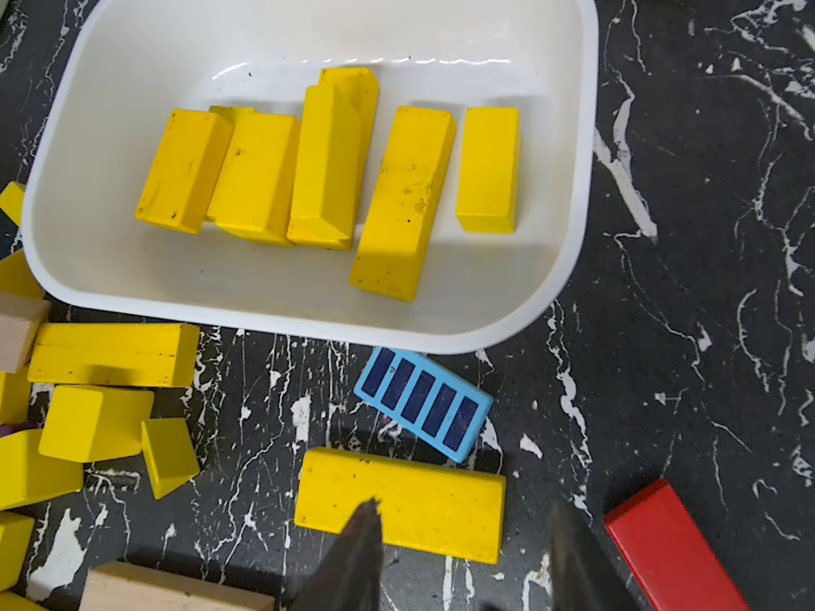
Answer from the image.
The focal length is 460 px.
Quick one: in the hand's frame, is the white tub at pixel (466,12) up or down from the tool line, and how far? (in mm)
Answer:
89 millimeters up
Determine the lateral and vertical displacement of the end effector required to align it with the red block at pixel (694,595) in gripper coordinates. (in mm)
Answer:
83 millimeters right, 89 millimeters down
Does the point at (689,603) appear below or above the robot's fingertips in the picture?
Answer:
below
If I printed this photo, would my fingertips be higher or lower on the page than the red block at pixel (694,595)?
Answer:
higher
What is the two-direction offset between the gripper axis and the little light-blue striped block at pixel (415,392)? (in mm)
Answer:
24 millimeters left, 52 millimeters down
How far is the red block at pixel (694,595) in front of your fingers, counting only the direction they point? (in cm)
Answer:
3.8 centimeters
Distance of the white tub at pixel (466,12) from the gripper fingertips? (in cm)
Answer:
20.9 centimeters
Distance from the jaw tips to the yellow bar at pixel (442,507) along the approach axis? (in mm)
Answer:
67 millimeters
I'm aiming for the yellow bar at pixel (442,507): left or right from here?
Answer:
left
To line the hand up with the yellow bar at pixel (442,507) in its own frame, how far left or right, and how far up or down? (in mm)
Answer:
11 millimeters left, 83 millimeters down
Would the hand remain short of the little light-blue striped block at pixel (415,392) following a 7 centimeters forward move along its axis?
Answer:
yep
